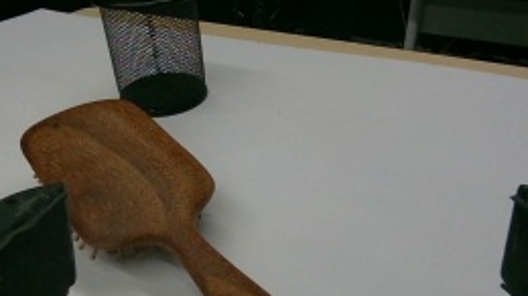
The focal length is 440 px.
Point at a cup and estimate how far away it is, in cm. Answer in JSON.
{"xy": [147, 15], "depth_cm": 33.7}
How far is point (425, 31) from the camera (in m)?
1.66
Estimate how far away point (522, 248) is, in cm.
8.1
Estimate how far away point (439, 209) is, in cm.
27.0
